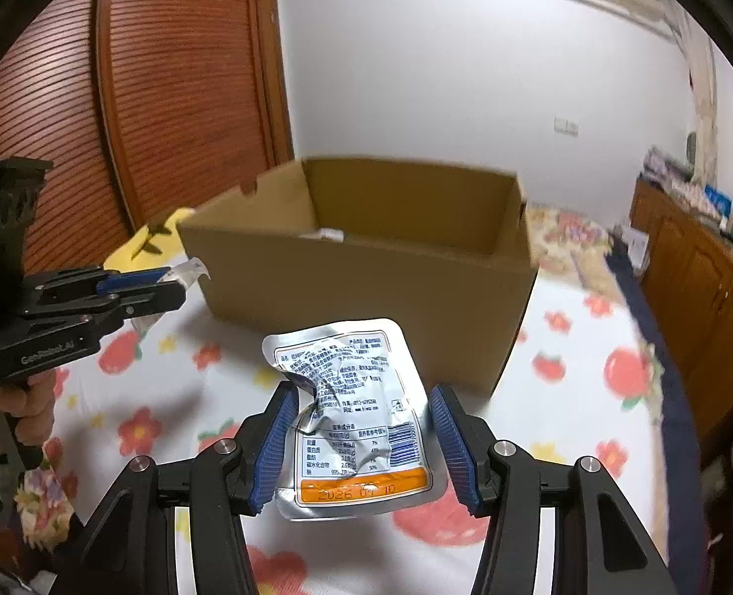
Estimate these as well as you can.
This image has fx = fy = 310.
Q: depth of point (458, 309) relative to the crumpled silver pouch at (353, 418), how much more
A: 8.0 centimetres
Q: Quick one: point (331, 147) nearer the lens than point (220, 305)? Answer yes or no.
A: no
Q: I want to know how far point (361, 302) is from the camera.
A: 21.1 centimetres
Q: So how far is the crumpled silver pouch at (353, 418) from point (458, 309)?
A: 10.7 centimetres
